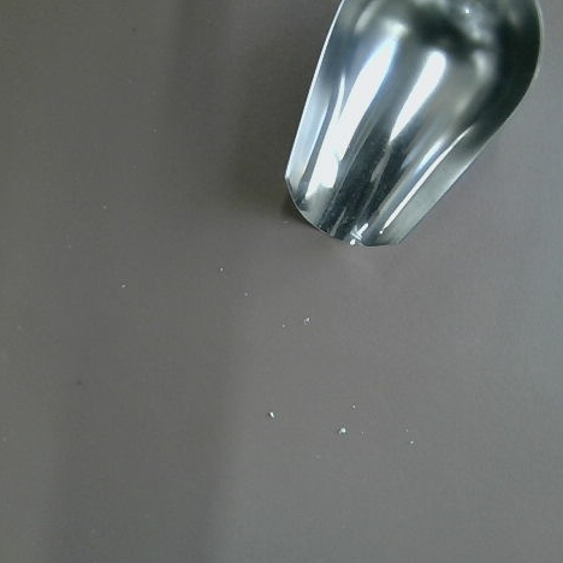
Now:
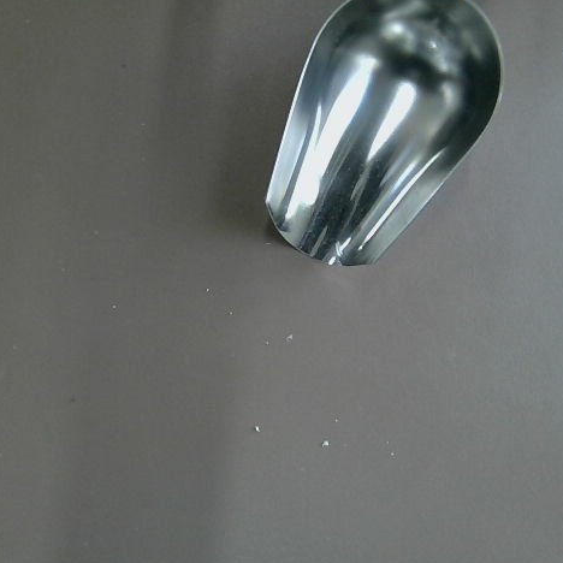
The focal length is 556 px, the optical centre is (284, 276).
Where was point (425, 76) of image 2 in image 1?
[456, 44]
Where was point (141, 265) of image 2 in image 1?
[151, 242]
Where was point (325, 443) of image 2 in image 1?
[342, 430]
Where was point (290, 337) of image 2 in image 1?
[307, 320]
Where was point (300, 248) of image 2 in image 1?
[319, 227]
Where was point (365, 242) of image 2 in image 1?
[388, 221]
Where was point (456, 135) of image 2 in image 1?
[488, 109]
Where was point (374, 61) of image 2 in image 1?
[402, 28]
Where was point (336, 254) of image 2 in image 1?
[357, 234]
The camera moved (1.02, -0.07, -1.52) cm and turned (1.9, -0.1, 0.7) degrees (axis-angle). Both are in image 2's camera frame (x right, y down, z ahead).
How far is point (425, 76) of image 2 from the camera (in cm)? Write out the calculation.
Same point in image 1: (456, 44)
Lens distortion: small
Without the rotation = (456, 44) rotated by (-1.9, 0.1, -0.7) degrees = (452, 63)
Parallax in x = 452 - 425 = 27 px
Pixels from centre = 452 - 284 = 168 px
Depth = (focal length * move right - pixels from centre * move ahead) / parallax = (556 * 1.02 - 168 * (-1.52)) / 27 = (567.12 - (-255.36)) / 27 = 822.48 / 27 = 30.5 cm
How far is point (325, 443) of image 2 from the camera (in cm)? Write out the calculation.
Same point in image 1: (342, 430)
Lens distortion: small
Without the rotation = (342, 430) rotated by (-1.9, 0.1, -0.7) degrees = (346, 449)
Parallax in x = 346 - 325 = 21 px
Pixels from centre = 346 - 284 = 62 px
Depth = (focal length * move right - pixels from centre * move ahead) / parallax = (556 * 1.02 - 62 * (-1.52)) / 21 = (567.12 - (-94.24)) / 21 = 661.36 / 21 = 31.5 cm
